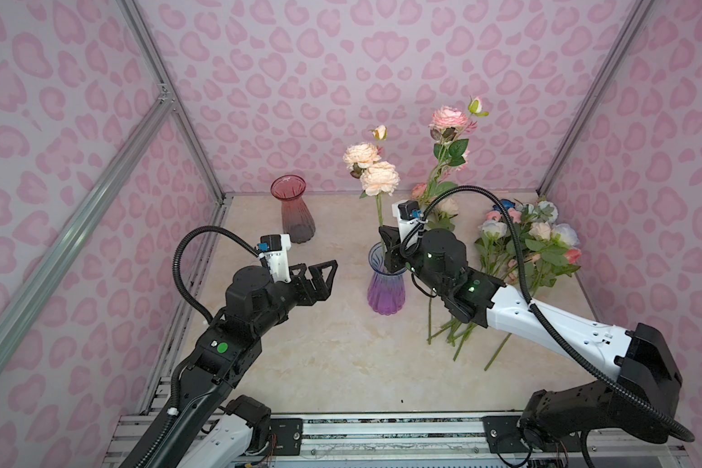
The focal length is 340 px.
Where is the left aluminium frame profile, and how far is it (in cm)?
(160, 108), 89.3 cm
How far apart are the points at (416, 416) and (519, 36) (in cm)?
97.0
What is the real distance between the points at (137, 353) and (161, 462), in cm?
53.1
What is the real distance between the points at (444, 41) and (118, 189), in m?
0.850
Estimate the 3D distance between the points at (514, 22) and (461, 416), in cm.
95.7
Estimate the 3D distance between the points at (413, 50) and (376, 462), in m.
0.988
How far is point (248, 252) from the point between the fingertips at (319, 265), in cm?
16.5
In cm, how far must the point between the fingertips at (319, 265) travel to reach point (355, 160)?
23.0
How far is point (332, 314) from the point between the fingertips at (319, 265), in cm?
28.1
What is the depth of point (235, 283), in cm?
51.7
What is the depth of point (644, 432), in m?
0.437
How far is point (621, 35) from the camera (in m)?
0.846
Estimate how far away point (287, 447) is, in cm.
73.3
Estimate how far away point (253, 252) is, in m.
0.606
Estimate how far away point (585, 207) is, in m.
1.046
